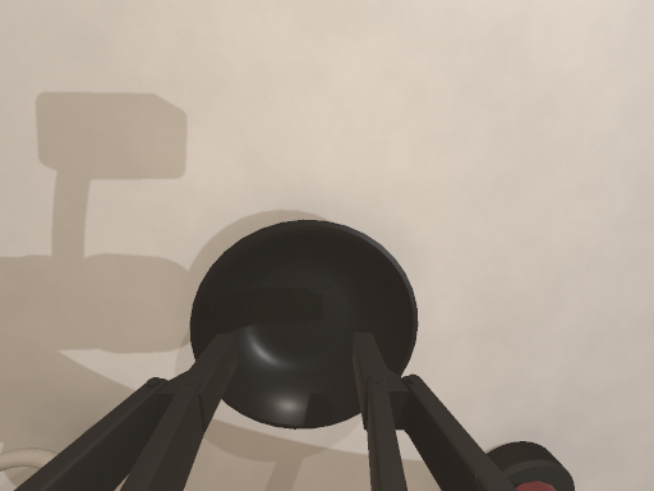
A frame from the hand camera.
Please tell me the depth of point (433, 55) as seen from the camera.

17.2 cm or so.

Is the camera closer to the bowl @ (303, 319) than to point (519, 399)? Return a boolean.

True

Is point (484, 166) nearer to the camera than point (351, 440), or the other way round?

The closer one is point (484, 166).

